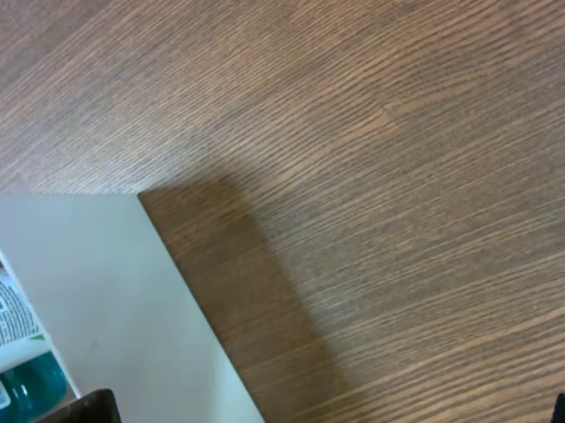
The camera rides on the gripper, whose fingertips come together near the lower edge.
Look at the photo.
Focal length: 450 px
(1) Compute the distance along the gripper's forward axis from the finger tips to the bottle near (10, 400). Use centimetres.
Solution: Roughly 13.3 centimetres ahead of the tips.
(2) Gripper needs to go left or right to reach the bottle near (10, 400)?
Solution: Easy: left.
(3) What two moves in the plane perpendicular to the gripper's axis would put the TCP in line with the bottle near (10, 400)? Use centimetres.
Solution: Shift 20.4 centimetres to the left and 12.4 centimetres down.
